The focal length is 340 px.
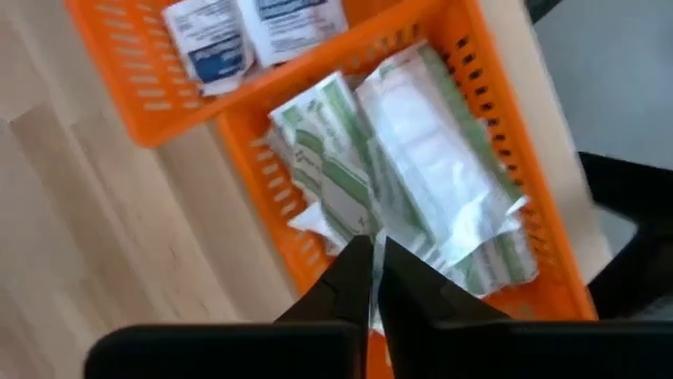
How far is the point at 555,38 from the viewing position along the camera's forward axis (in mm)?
918

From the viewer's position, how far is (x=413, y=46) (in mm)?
146

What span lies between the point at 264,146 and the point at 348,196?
0.156ft

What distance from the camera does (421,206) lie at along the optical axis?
5.55 inches

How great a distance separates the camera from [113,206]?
0.231 meters

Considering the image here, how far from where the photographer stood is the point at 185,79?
7.40 inches

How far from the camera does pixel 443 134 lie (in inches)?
5.63

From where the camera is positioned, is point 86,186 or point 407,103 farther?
point 86,186

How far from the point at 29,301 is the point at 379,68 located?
0.312 meters

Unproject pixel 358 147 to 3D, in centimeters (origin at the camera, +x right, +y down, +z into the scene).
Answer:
(0.7, -1.8, 15.0)

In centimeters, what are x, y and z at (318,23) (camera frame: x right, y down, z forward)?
(-1.2, -8.4, 17.3)

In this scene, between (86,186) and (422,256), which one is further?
(86,186)

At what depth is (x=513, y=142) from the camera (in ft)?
0.438

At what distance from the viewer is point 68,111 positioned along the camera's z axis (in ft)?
0.725

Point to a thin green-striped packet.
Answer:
(348, 227)

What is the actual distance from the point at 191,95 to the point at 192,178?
0.179ft

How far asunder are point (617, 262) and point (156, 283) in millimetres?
274

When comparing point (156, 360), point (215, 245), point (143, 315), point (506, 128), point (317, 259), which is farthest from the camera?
point (143, 315)
